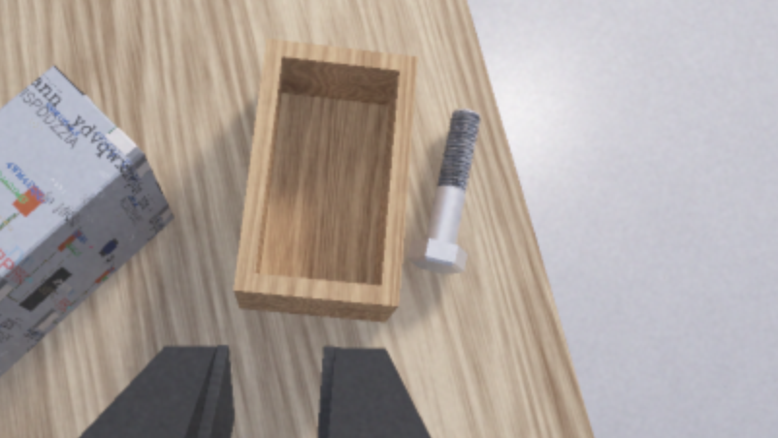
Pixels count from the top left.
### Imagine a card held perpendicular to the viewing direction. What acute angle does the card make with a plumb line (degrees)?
75

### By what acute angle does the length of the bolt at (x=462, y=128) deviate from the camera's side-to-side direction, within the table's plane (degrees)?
78

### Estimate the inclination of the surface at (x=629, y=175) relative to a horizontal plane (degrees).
0

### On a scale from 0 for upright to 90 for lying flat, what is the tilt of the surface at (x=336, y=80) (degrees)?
0

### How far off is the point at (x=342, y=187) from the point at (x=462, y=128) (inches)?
2

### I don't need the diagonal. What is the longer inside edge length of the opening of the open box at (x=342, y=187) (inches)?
3

